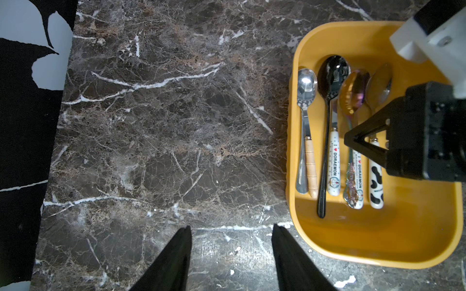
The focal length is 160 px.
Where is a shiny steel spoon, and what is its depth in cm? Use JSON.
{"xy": [334, 72], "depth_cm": 22.3}
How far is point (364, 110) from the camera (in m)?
0.236
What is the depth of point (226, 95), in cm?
26.2
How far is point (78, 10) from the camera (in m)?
0.306
